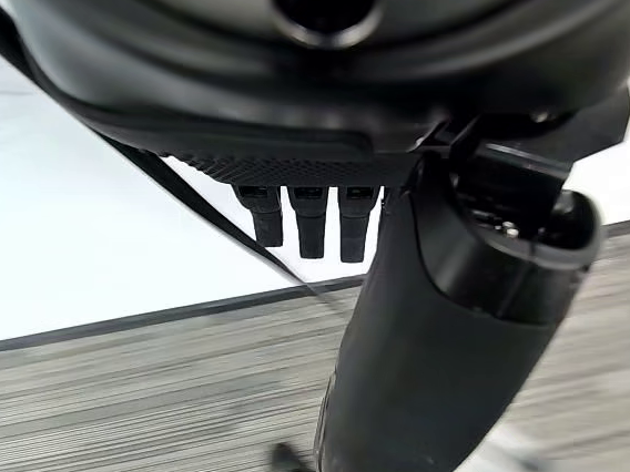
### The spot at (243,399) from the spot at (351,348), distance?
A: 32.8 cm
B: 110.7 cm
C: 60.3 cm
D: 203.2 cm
C

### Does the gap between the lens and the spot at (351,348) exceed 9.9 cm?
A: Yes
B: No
B

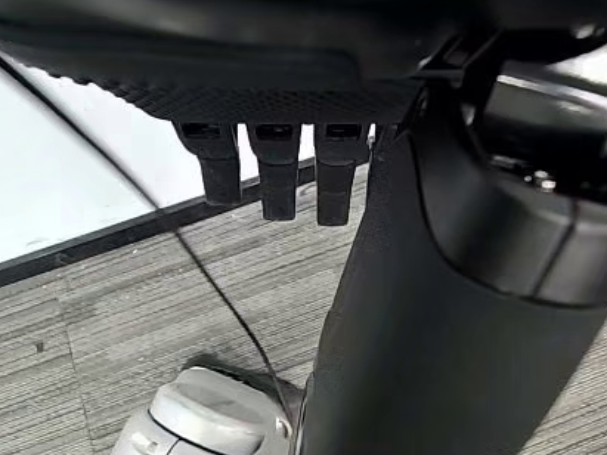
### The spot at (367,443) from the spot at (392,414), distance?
1.0 cm

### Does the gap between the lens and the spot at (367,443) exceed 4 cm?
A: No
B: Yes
B

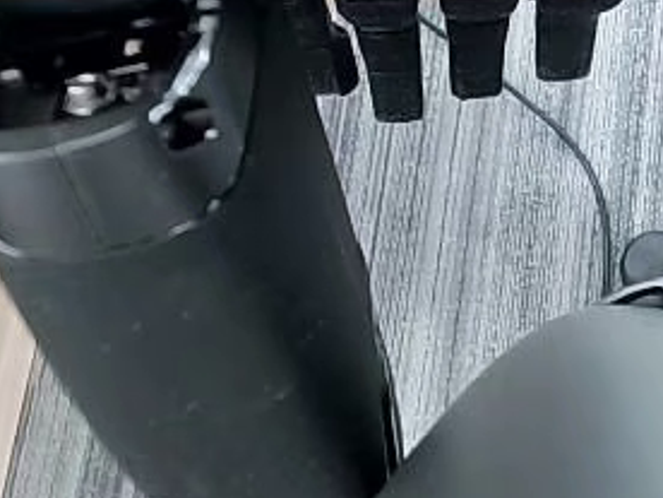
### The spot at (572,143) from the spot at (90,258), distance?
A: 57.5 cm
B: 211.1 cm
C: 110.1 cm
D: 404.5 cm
A

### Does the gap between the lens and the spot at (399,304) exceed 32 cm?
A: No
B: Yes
B

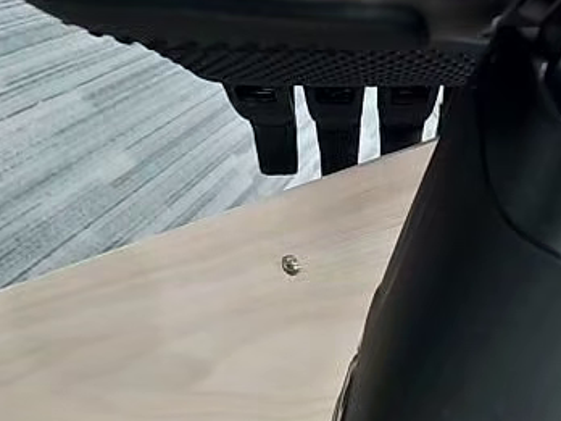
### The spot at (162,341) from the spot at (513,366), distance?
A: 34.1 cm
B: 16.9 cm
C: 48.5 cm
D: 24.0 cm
D

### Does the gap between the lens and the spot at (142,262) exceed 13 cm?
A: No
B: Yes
B

